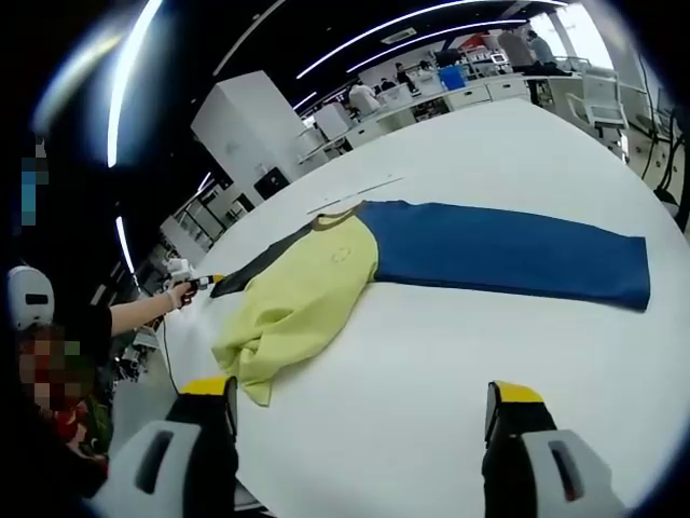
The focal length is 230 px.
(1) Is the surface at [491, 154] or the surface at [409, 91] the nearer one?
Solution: The surface at [491, 154].
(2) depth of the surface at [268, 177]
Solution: 8 ft.
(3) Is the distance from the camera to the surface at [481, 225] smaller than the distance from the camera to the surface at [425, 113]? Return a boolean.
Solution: True
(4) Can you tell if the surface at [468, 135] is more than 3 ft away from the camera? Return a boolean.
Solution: False
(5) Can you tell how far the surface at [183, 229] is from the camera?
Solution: 15 ft.
